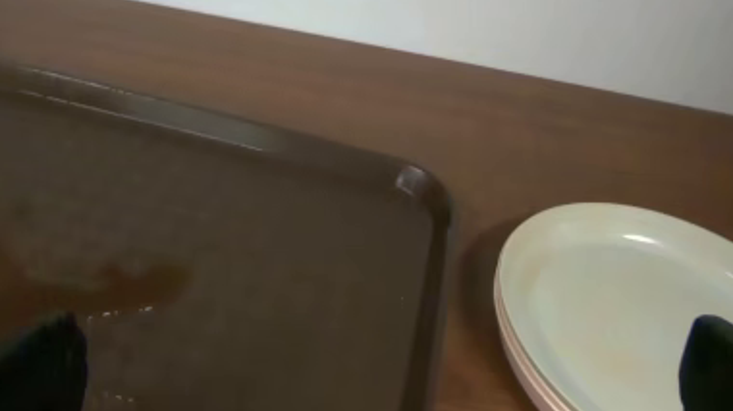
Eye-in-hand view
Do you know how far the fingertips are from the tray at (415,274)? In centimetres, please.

26.2

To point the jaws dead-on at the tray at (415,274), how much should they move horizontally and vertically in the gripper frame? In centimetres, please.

right 1.8; down 15.5

